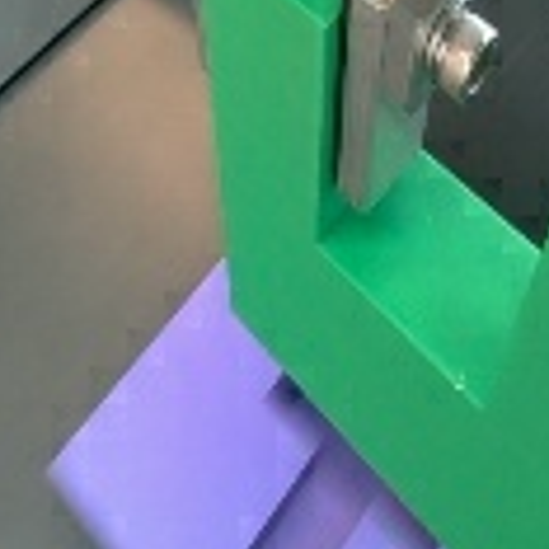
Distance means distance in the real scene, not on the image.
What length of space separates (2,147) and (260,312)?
0.399 metres

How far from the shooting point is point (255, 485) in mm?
369

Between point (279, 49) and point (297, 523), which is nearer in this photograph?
point (279, 49)

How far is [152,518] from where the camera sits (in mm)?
362

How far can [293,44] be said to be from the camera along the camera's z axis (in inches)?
4.76

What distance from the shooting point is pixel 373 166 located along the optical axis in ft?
0.420

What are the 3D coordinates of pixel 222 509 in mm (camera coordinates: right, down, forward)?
(-26, 87, 364)

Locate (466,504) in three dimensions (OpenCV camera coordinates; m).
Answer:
(0.040, 0.036, 0.155)

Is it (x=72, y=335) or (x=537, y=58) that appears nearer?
(x=537, y=58)

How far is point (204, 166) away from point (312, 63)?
1.318 feet

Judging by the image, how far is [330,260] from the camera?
0.147m

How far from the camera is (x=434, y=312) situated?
0.471ft

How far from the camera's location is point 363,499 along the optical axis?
388mm

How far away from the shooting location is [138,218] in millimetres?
498

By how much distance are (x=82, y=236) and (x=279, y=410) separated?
0.605 ft

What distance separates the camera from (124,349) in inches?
18.05

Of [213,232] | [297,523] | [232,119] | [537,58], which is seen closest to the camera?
[232,119]

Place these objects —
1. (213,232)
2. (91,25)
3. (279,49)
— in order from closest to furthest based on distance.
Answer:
(279,49) → (213,232) → (91,25)

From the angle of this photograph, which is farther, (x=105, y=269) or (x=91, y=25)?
(x=91, y=25)

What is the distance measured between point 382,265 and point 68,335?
350mm

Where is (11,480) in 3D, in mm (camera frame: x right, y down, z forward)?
(-153, 90, 424)

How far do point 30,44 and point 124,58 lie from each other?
0.235ft
